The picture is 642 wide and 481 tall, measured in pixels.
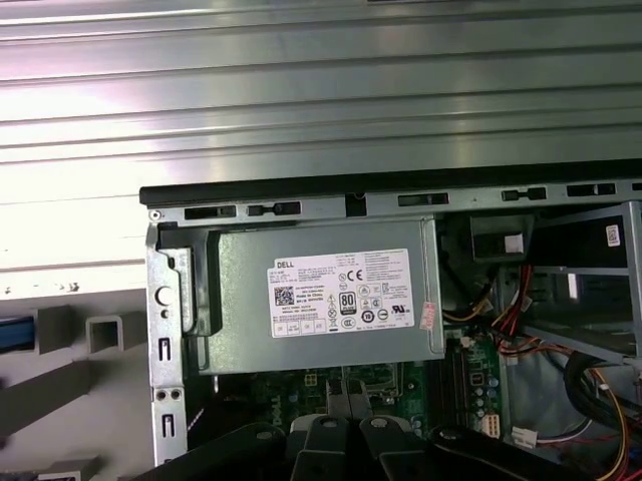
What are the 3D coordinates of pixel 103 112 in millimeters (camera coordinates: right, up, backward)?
(-209, 128, -379)

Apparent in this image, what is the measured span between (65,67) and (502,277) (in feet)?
1.515

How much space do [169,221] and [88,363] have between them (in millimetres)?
239

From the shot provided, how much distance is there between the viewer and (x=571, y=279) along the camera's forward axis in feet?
1.202

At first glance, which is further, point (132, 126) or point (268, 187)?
point (132, 126)

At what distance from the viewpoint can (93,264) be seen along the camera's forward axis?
373 mm

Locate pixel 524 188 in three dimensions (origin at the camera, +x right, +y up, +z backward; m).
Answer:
(0.109, 0.030, -0.211)

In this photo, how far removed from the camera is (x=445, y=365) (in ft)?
1.151

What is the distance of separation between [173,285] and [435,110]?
304mm

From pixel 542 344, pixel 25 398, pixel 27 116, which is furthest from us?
pixel 27 116

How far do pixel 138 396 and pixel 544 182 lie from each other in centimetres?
36.8

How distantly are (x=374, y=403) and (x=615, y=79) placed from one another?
39.4cm

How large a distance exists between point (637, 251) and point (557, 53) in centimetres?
27.1

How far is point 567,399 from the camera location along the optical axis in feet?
1.216

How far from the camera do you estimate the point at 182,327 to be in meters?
0.200

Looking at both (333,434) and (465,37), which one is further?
(465,37)

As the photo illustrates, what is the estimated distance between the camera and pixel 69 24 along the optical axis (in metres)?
0.382

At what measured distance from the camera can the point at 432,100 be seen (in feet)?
1.266

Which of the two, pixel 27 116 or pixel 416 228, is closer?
pixel 416 228

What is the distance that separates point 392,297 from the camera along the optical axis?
0.216 metres

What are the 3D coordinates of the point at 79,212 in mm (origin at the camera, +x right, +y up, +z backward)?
(-230, 31, -374)

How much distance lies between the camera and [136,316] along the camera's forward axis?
1.160ft

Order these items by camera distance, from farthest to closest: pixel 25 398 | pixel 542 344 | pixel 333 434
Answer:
1. pixel 542 344
2. pixel 25 398
3. pixel 333 434
